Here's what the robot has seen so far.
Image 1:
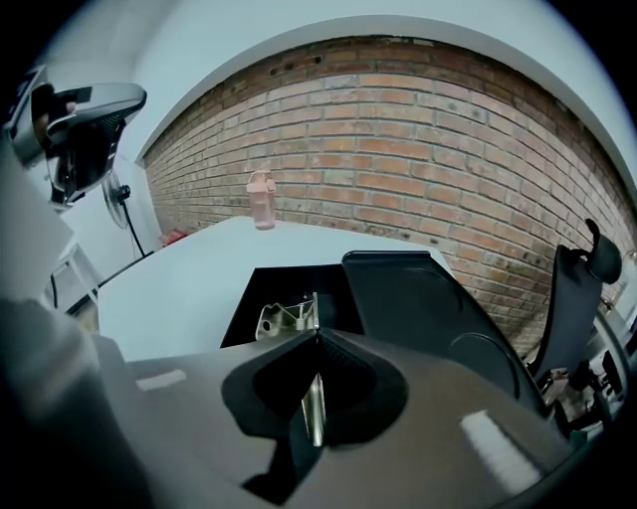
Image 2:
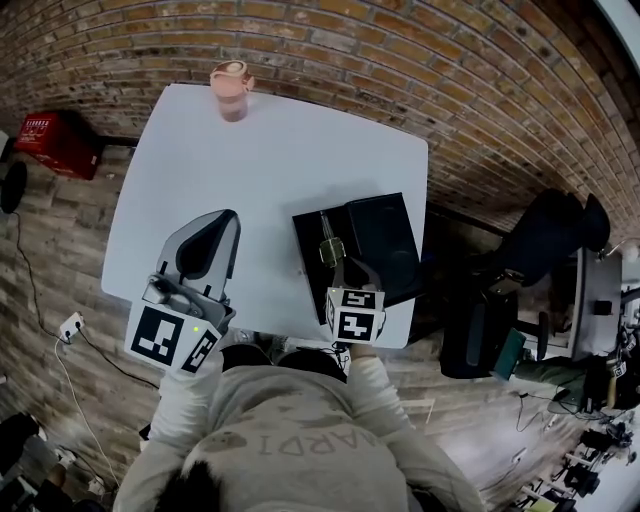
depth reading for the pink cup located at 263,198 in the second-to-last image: 442 millimetres
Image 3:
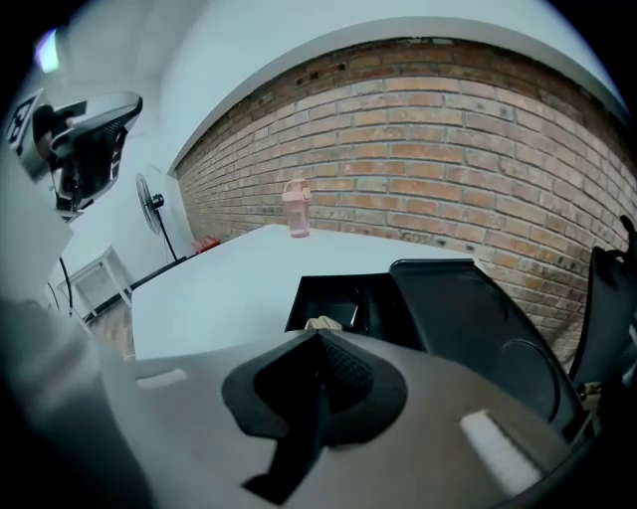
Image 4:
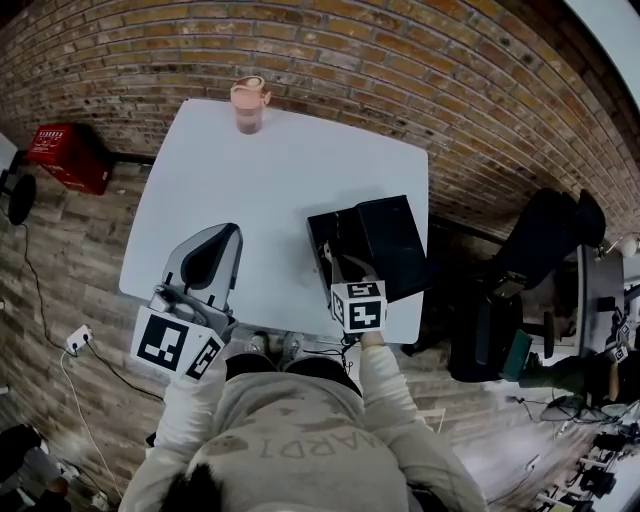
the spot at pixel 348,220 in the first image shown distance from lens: 578 millimetres
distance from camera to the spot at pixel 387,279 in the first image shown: 172 millimetres
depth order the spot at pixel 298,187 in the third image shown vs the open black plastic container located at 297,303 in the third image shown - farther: the spot at pixel 298,187 in the third image shown
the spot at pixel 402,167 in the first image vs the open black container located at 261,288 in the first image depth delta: 210 millimetres
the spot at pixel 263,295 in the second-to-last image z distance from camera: 273 millimetres
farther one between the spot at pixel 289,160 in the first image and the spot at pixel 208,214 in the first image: the spot at pixel 208,214 in the first image
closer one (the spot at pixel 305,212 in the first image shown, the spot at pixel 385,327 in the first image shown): the spot at pixel 385,327 in the first image shown
